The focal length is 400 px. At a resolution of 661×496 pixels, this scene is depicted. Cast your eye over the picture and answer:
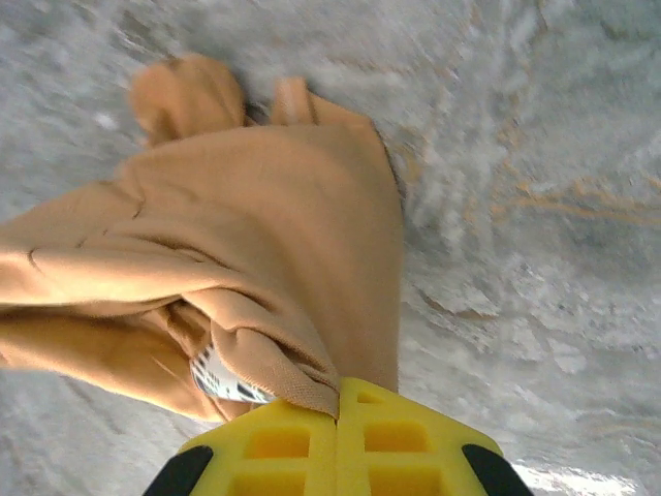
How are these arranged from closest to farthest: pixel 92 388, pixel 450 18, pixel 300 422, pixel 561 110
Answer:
pixel 300 422 → pixel 561 110 → pixel 450 18 → pixel 92 388

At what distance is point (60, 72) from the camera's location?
0.401 m

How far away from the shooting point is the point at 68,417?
0.414 m

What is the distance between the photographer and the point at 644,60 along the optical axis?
0.519 ft

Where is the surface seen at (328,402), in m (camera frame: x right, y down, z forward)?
(-0.001, 0.028, 0.074)

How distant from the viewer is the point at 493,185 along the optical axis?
0.623 feet

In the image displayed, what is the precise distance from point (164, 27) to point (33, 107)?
229 mm

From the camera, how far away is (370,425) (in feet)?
0.227

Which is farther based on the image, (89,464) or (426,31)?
(89,464)

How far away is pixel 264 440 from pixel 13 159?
0.550 meters

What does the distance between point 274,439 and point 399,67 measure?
0.650 ft

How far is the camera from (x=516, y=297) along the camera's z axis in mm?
186

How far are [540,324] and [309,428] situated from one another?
0.149m

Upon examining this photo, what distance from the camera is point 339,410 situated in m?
0.073

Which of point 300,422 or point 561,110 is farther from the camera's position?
point 561,110

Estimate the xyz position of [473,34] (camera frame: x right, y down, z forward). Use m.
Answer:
(0.068, -0.103, 0.192)

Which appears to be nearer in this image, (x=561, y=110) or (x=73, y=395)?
(x=561, y=110)

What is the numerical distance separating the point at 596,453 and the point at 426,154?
15.5 cm

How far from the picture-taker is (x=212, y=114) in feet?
0.836

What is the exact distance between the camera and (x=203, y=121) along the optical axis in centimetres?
25.4

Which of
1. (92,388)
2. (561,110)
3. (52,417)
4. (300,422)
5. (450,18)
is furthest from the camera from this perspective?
(52,417)

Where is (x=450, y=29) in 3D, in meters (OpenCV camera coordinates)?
(0.059, -0.108, 0.198)
